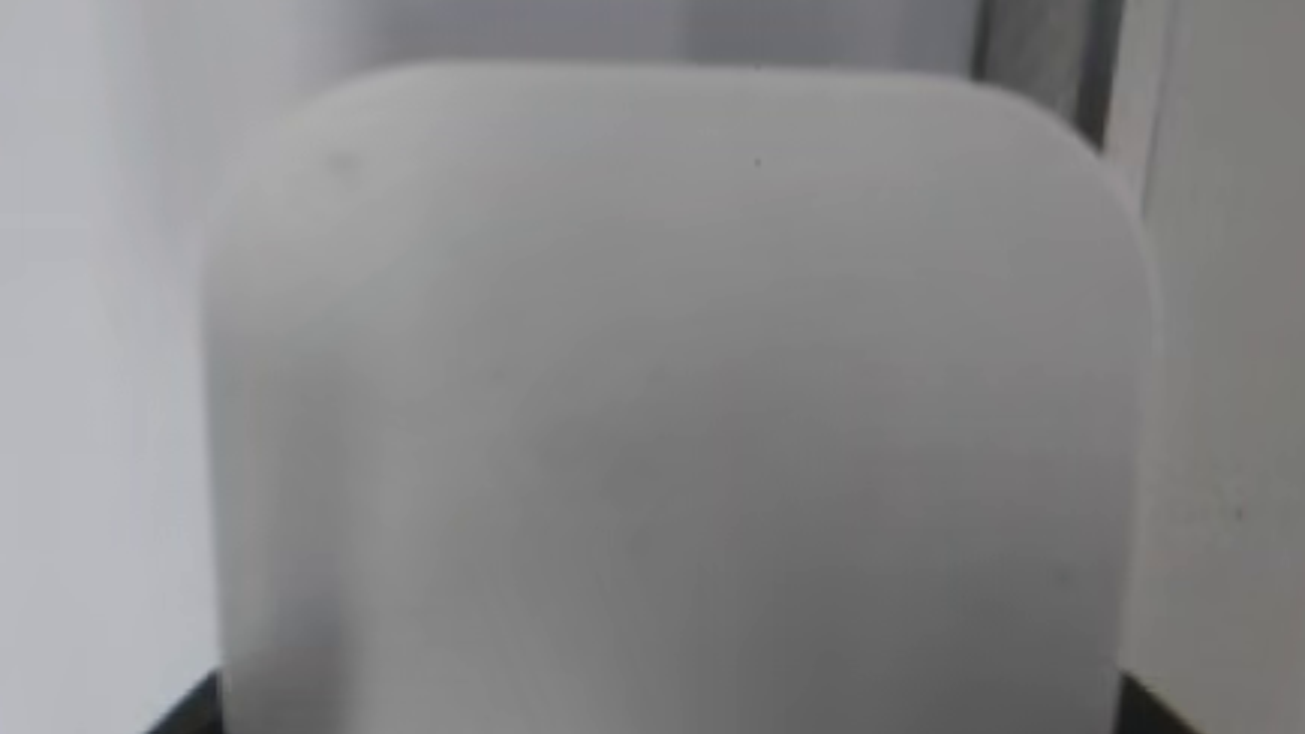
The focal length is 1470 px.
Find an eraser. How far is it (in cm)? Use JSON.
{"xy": [675, 591], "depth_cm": 9.9}
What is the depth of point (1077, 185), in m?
0.09
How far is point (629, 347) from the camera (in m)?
0.10
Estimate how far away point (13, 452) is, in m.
0.18
